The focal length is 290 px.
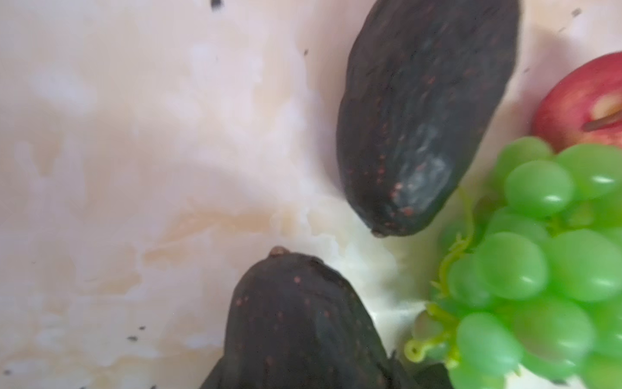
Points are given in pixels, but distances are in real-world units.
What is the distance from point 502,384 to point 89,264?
0.481ft

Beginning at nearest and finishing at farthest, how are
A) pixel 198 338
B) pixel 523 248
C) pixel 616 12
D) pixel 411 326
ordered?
pixel 523 248 → pixel 198 338 → pixel 411 326 → pixel 616 12

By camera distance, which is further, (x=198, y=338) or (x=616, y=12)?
(x=616, y=12)

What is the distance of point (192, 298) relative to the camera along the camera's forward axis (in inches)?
4.26

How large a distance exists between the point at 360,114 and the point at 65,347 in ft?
0.41

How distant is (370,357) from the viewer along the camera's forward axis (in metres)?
0.07

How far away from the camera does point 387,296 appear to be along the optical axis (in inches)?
5.30

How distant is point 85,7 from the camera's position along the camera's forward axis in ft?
0.32

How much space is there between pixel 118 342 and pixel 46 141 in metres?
0.07

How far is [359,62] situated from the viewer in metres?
0.10

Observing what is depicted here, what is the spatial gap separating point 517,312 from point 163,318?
0.12m

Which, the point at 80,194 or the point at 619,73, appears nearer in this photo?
the point at 80,194

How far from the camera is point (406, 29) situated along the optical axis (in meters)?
0.09

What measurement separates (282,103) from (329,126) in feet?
0.07

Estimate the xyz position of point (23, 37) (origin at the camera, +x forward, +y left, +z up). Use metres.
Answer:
(0.092, 0.090, 0.046)

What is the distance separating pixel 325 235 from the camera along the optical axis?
4.90 inches

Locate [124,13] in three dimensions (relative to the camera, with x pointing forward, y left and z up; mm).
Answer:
(100, 63, 57)

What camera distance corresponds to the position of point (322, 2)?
0.12 metres

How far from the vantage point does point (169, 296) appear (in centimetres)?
10.6

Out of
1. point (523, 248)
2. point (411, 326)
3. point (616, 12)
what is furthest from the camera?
point (616, 12)

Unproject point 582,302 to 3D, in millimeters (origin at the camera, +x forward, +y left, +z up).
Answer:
(85, -80, -30)

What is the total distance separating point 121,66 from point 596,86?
0.19m
